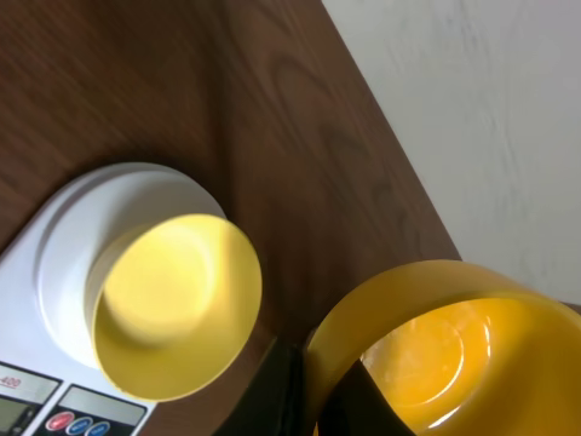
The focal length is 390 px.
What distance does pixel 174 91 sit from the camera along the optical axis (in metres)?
0.32

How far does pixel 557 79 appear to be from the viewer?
39.2 cm

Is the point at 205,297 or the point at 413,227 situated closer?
the point at 205,297

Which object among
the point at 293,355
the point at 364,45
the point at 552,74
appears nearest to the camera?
the point at 293,355

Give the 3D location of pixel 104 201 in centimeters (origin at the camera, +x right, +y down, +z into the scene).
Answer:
(-11.8, -1.0, 25.6)

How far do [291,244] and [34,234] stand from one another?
0.818 feet

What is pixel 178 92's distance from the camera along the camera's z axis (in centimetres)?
31.8

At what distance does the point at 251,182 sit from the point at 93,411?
0.22 m

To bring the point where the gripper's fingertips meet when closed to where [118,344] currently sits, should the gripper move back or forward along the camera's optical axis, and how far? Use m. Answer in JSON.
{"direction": "forward", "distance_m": 0.165}

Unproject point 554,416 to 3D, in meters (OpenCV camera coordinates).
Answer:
(0.068, 0.051, 0.096)

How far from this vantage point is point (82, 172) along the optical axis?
0.27 m

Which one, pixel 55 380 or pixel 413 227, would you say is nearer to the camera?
pixel 55 380

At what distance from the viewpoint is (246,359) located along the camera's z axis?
1.332ft

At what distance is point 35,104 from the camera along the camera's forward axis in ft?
0.82

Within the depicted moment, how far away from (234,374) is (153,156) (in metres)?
0.23

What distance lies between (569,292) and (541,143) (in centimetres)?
48.3

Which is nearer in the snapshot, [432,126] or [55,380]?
[55,380]

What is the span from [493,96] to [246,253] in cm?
35.2

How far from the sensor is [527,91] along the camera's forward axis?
41.8 cm

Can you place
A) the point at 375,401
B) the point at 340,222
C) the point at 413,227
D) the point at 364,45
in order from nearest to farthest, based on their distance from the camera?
the point at 375,401
the point at 364,45
the point at 340,222
the point at 413,227

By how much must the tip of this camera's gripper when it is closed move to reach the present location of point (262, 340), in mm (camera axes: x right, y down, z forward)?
(-34, 97, 326)

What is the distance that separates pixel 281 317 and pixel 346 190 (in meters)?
0.18

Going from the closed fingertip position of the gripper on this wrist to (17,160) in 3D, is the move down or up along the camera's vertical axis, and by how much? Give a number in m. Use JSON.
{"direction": "up", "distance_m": 0.069}

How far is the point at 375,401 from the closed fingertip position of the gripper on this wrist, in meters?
0.03

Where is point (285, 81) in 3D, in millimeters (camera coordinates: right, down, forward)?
(-5, -138, 400)

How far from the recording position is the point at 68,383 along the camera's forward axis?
0.26 meters

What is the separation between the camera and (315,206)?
0.46 metres
